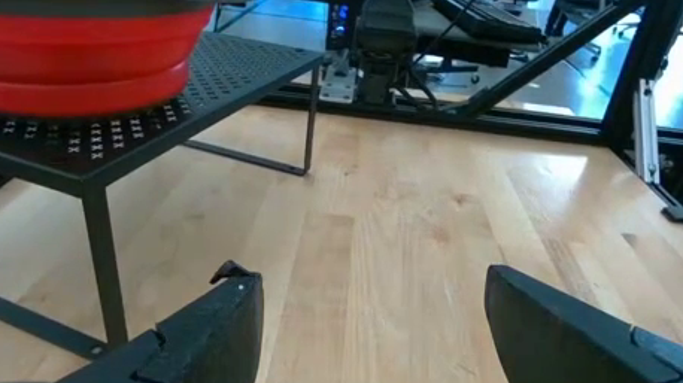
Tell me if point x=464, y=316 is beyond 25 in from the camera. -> No
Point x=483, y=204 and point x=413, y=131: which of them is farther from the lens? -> Point x=413, y=131
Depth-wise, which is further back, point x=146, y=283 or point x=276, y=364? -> Point x=146, y=283
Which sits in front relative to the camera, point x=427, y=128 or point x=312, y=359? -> Point x=312, y=359
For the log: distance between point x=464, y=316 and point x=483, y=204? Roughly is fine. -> Roughly 8 in
